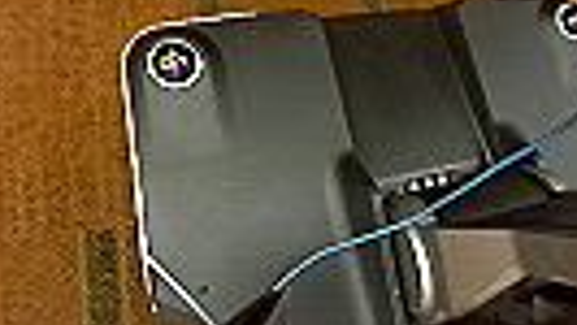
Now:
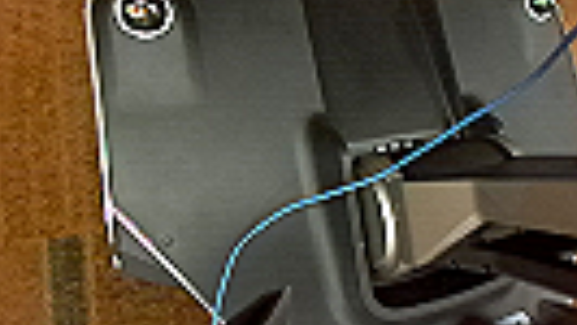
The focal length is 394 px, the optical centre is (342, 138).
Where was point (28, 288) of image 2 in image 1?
[65, 279]
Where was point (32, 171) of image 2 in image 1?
[70, 167]
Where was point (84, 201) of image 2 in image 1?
[117, 196]
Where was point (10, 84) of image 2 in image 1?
[51, 85]
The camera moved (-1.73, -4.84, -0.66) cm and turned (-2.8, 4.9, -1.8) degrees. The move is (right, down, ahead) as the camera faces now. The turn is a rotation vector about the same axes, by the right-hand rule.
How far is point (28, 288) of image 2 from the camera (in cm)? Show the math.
Same point in image 1: (65, 279)
Lens distortion: small
Without the rotation = (65, 279) rotated by (2.8, -4.9, 1.8) degrees = (12, 257)
Parallax in y = 257 - 288 = -31 px
Pixels from centre = 257 - 138 = 119 px
Depth = (focal length * move down - pixels from centre * move ahead) / parallax = (394 * (-4.84) - 119 * (-0.66)) / (-31) = (-1906.96 - (-78.54)) / (-31) = -1828.42 / (-31) = 59.0 cm
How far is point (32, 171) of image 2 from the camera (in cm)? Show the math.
Same point in image 1: (70, 167)
Lens distortion: small
Without the rotation = (70, 167) rotated by (2.8, -4.9, 1.8) degrees = (17, 139)
Parallax in y = 139 - 171 = -32 px
Pixels from centre = 139 - 138 = 1 px
Depth = (focal length * move down - pixels from centre * move ahead) / parallax = (394 * (-4.84) - 1 * (-0.66)) / (-32) = (-1906.96 - (-0.66)) / (-32) = -1906.3 / (-32) = 59.6 cm
